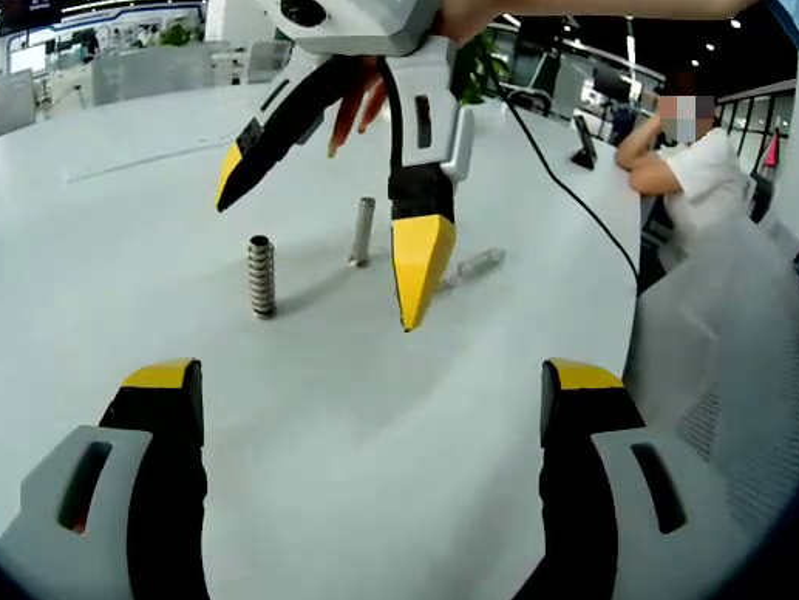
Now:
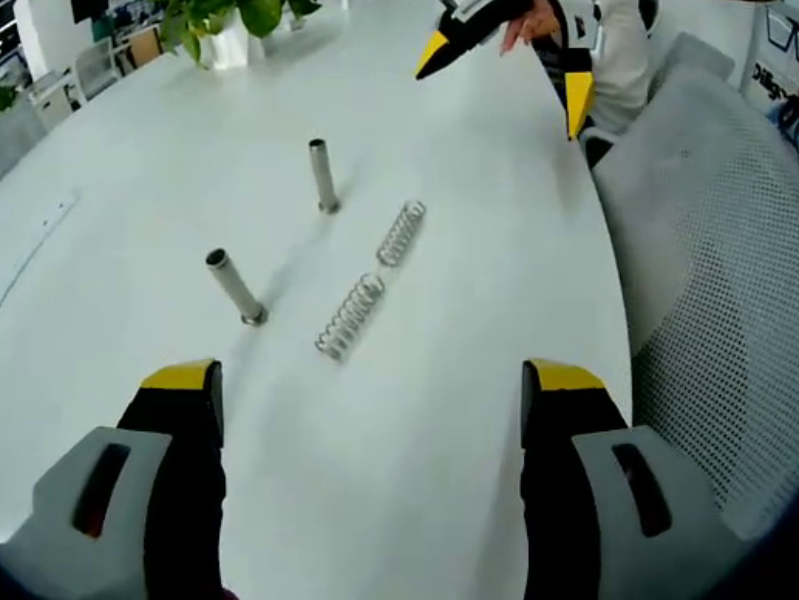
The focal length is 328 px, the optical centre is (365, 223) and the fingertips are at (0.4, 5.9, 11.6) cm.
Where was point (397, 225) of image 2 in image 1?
[477, 258]
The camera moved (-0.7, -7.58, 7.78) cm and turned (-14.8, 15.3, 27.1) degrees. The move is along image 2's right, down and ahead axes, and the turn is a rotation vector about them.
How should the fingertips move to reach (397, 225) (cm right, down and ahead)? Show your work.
Same point in image 1: (477, 258)
Lens distortion: small
Without the rotation = (477, 258) rotated by (14.8, -15.3, -27.1) degrees = (373, 142)
Disparity in y = 142 − 225 = -83 px
Pixels from centre = 142 − 223 = -81 px
Depth = (focal length × move down − pixels from centre × move ahead) / disparity = (328 × (-7.58) − (-81) × 7.78) / (-83) = (-2486.24 − (-630.18)) / (-83) = -1856.06 / (-83) = 22.4 cm
Right of the camera = (x − centre x) × depth / focal length = (397 − 365) × 22.4 / 328 = 2.2 cm
Down from the camera = (y − centre y) × depth / focal length = (225 − 223) × 22.4 / 328 = 0.1 cm
Offset = (right, down, depth) − fingertips = (2.2, 0.1, 22.4) − (0.4, 5.9, 11.6) = (1.8, -5.8, 10.8) cm
Between the fingers? no
